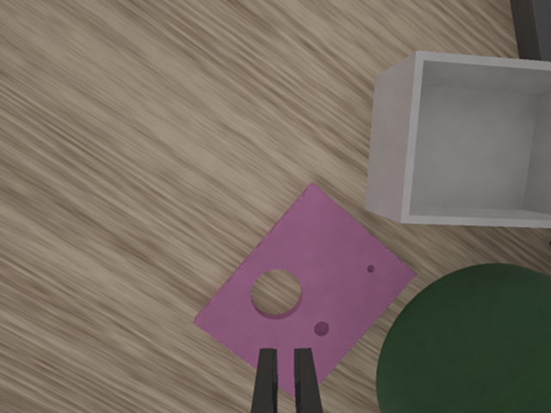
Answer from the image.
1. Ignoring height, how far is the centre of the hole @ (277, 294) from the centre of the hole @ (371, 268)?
Approximately 6.8 cm
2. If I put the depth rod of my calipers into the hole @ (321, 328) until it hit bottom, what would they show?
Approximately 0.6 cm
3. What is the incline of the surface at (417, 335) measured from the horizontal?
Approximately 89°
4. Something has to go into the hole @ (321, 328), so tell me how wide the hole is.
Approximately 1.1 cm
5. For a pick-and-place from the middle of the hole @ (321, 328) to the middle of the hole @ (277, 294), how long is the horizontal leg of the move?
Approximately 4.1 cm
